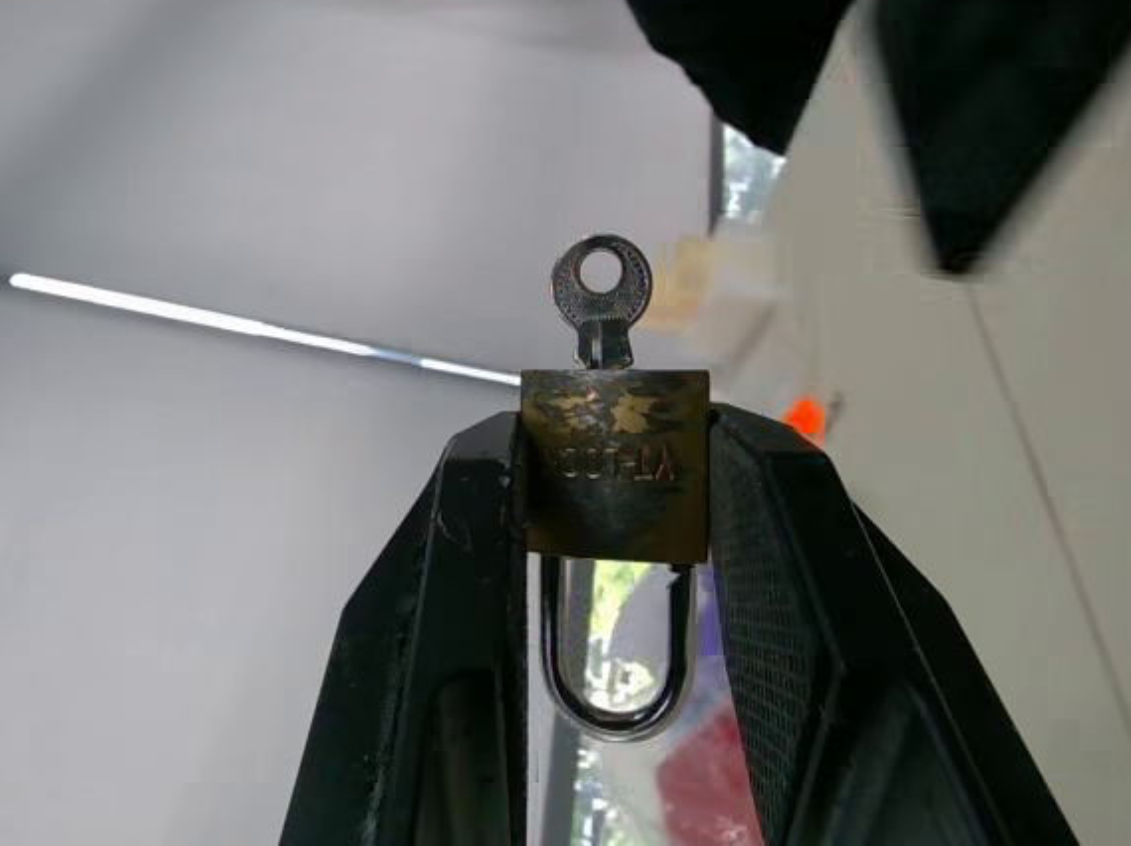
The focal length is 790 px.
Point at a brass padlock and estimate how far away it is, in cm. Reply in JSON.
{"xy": [615, 467], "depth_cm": 9.5}
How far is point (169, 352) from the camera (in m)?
0.976
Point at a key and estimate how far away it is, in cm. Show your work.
Location: (601, 290)
Endpoints: (555, 301), (648, 301)
Size in pixels = 648 − 555 = 93 px
Physical size ≈ 1.2 cm
Depth = focal length × physical size ÷ size in pixels = 790 × 1.2 ÷ 93 = 10.2 cm
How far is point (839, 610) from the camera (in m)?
0.062
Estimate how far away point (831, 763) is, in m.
0.061
